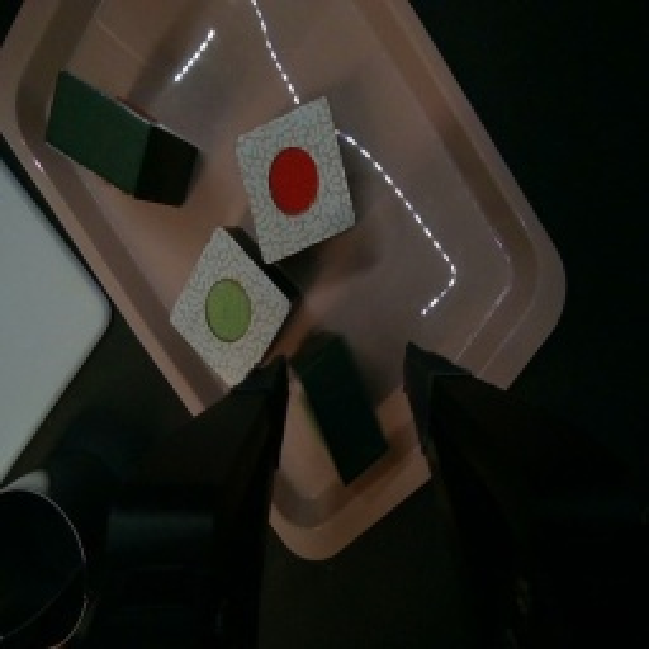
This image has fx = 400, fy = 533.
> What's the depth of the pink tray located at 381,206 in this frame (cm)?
~16.5 centimetres
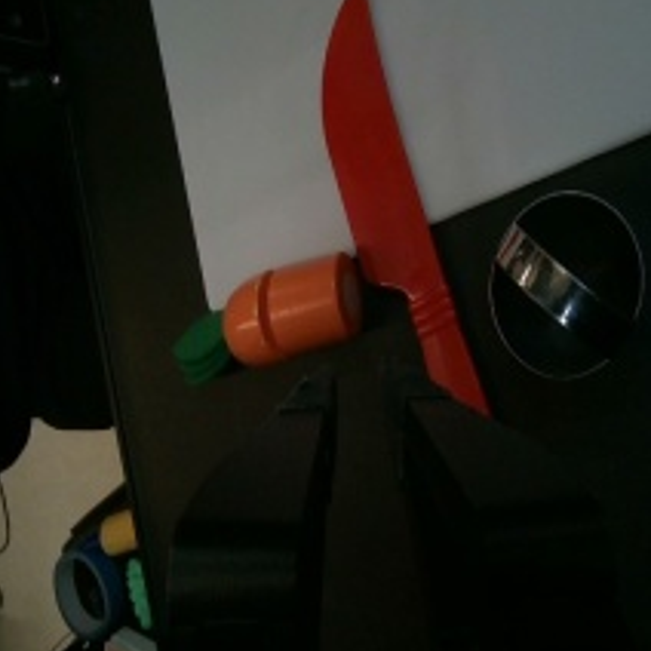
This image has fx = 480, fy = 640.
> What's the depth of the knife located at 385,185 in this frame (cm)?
~24.1 centimetres
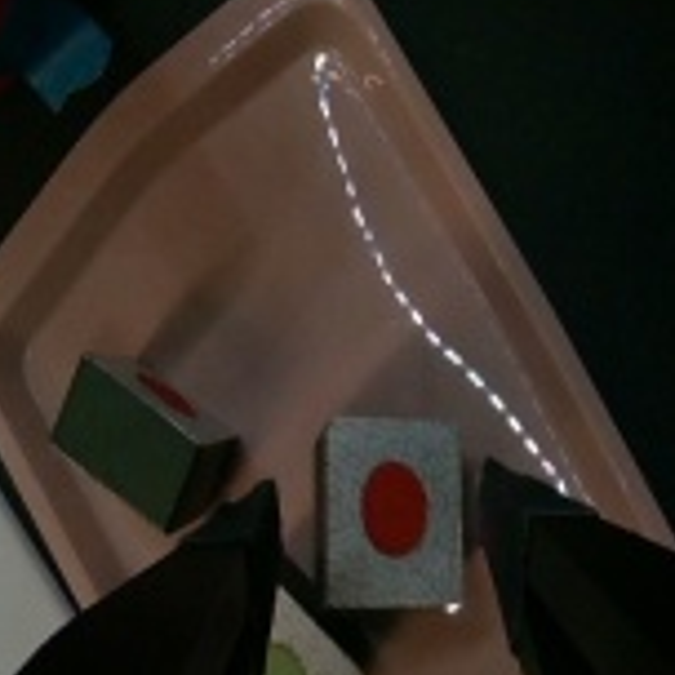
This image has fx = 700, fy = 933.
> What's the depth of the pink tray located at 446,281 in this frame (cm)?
~20.8 centimetres
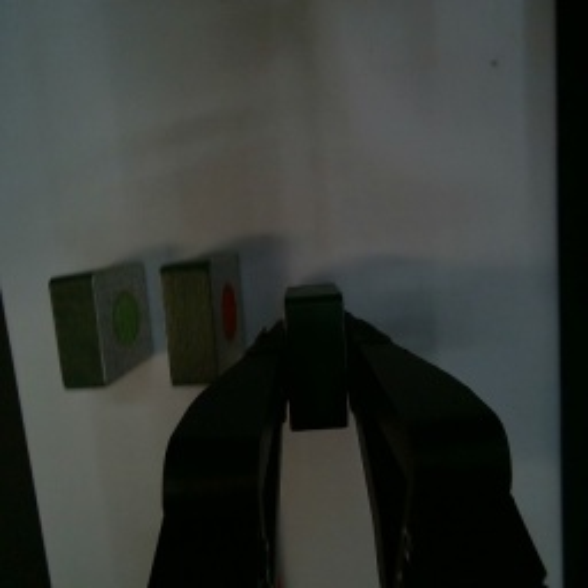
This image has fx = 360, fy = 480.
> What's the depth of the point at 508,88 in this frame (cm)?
~14.9 centimetres
